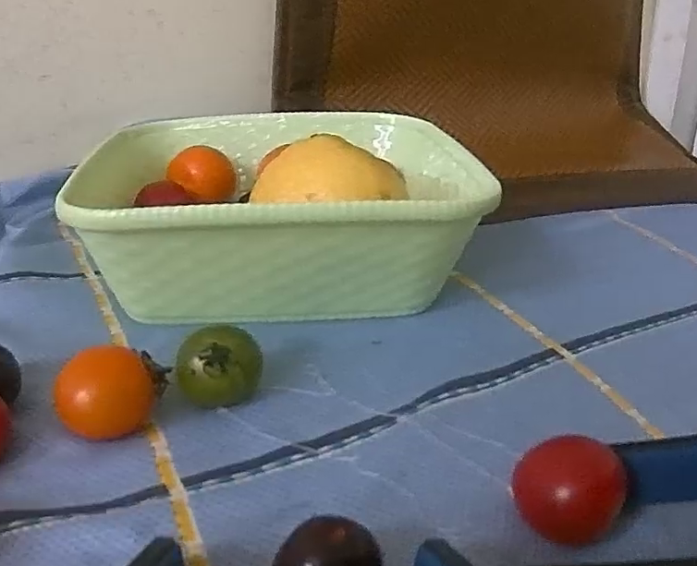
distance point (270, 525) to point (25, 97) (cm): 32.1
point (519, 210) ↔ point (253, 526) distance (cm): 29.1
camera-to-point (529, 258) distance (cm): 34.1
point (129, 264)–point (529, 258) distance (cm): 19.6
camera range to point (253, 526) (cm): 16.9
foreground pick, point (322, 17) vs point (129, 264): point (129, 264)
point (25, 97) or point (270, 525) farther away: point (25, 97)
